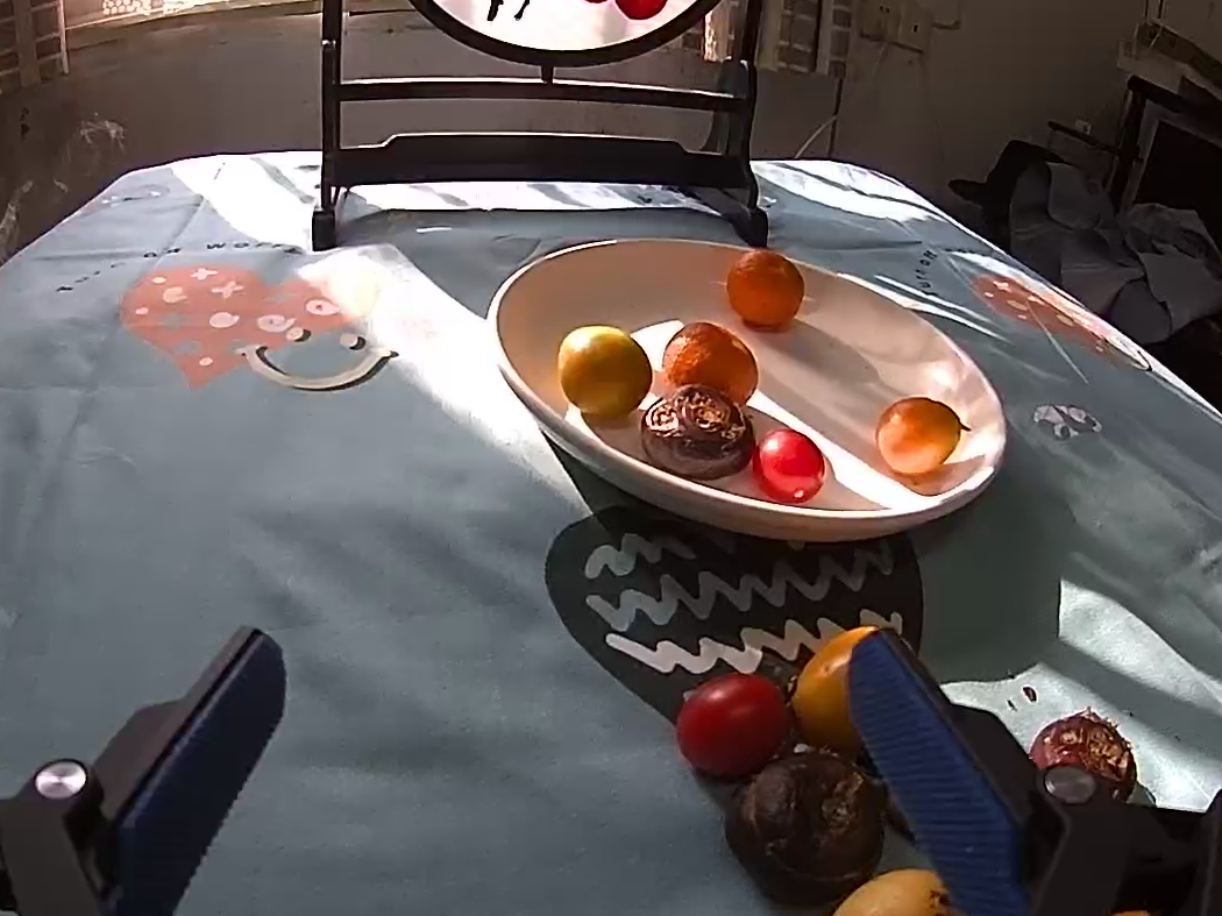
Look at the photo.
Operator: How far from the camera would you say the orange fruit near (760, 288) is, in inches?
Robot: 15.3 inches, roughly.
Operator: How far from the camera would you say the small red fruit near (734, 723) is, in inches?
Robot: 6.9 inches, roughly.
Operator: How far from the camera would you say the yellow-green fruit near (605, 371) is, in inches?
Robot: 11.7 inches, roughly.
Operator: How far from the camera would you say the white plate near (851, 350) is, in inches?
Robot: 15.6 inches, roughly.
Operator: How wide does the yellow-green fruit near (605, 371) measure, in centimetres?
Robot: Maybe 4.0 centimetres.
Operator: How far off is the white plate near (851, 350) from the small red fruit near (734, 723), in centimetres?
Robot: ~28.2 centimetres
